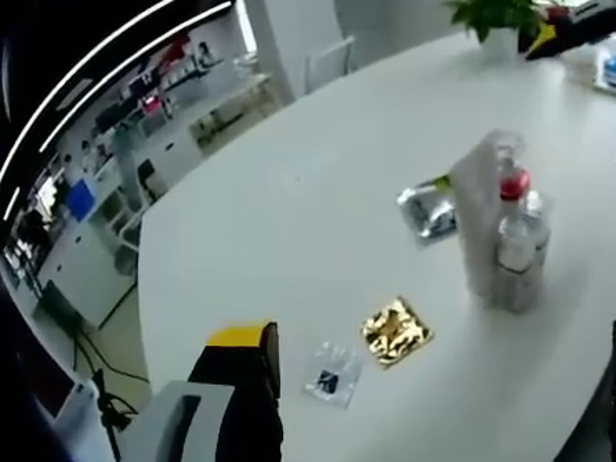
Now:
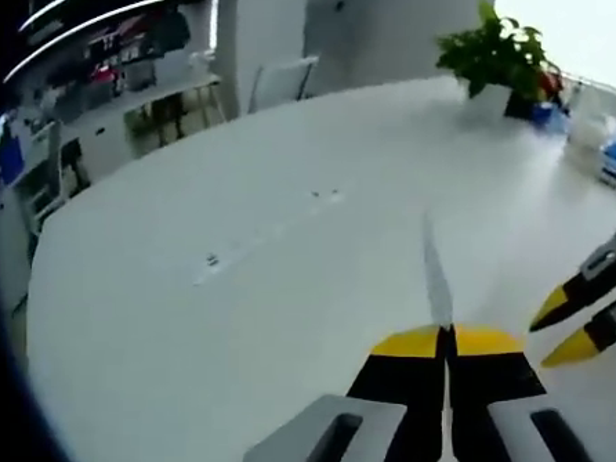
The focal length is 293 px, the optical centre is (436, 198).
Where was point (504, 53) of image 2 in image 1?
[500, 1]
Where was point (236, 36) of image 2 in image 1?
[274, 35]
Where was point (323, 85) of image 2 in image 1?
[368, 57]
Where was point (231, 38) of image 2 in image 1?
[269, 37]
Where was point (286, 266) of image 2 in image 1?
[348, 173]
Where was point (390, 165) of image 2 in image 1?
[418, 104]
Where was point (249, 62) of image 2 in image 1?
[293, 54]
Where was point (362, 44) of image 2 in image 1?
[394, 14]
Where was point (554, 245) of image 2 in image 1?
[535, 135]
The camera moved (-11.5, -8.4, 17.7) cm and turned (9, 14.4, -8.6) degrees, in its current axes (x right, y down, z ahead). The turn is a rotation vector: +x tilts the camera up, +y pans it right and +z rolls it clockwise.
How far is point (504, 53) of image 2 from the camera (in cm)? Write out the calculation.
In image 1: (500, 1)
Lens distortion: too large to triangulate
Estimated depth ≈ 79.0 cm
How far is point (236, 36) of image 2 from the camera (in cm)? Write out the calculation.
In image 1: (274, 35)
Lens distortion: too large to triangulate
Estimated depth ≈ 158.3 cm
